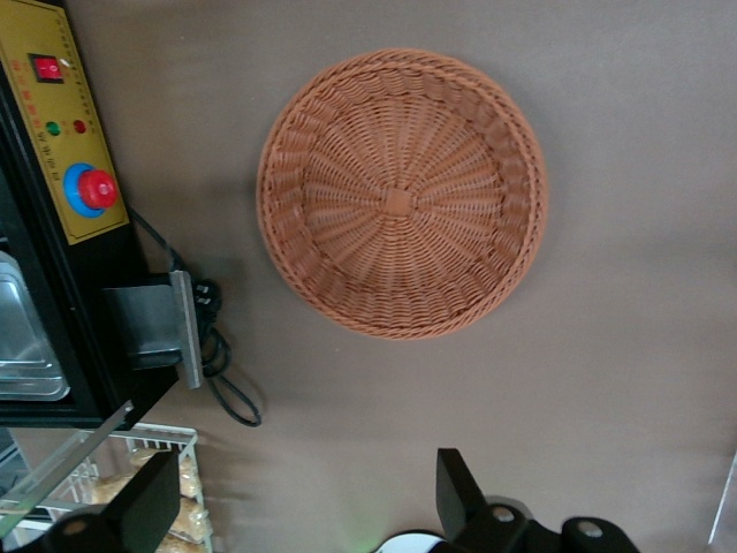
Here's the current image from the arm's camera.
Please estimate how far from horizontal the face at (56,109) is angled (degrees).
85 deg
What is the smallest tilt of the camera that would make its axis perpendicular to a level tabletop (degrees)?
23 deg
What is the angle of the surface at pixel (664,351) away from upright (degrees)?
90 deg
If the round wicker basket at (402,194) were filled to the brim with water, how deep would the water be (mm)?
48 millimetres
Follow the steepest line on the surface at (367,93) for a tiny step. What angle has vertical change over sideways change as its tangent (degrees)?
58 deg
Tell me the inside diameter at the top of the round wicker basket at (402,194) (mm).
275 millimetres
